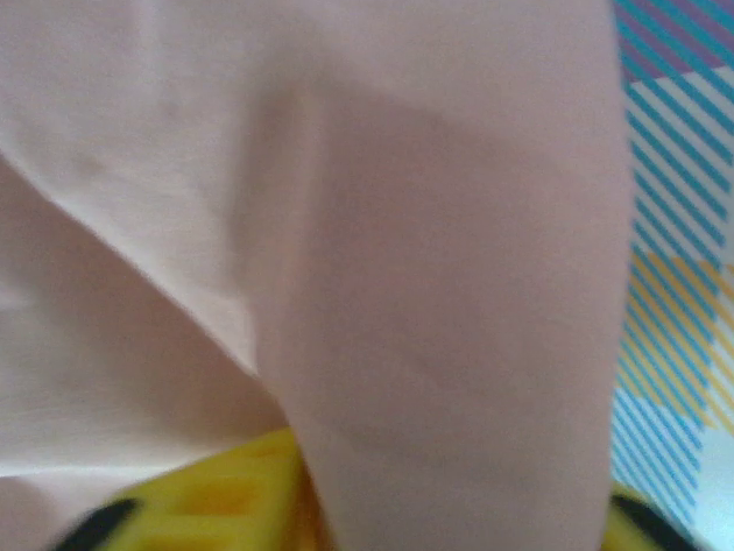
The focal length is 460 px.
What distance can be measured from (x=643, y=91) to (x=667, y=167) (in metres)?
0.040

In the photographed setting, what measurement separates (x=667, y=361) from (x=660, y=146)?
0.116 metres

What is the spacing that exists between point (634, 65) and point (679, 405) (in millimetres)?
183

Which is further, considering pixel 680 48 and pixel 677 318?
pixel 677 318

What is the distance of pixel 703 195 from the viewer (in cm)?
21.8

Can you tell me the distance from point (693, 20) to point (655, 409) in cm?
20.2

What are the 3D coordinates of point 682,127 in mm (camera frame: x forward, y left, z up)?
(220, -152, 71)

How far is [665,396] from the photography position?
0.256 m

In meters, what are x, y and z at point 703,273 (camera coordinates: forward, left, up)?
(0.226, -0.166, 0.001)

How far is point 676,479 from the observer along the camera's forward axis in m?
0.262

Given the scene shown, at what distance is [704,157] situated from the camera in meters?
0.215

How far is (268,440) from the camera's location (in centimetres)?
8.2

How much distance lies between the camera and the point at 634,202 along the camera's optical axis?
9.75 inches

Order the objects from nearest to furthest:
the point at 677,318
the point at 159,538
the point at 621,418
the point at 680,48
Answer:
1. the point at 159,538
2. the point at 680,48
3. the point at 677,318
4. the point at 621,418

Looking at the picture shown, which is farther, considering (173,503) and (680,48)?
(680,48)

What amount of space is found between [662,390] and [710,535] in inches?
3.24

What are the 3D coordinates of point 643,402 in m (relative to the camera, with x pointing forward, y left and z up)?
(0.268, -0.163, -0.075)

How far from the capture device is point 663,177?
23.2 centimetres

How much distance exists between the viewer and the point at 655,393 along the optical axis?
0.261 m

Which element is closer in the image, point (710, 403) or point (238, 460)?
point (238, 460)

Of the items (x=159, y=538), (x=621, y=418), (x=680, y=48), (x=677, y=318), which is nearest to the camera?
(x=159, y=538)

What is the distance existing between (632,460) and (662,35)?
9.49 inches

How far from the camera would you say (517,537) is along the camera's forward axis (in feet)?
0.191
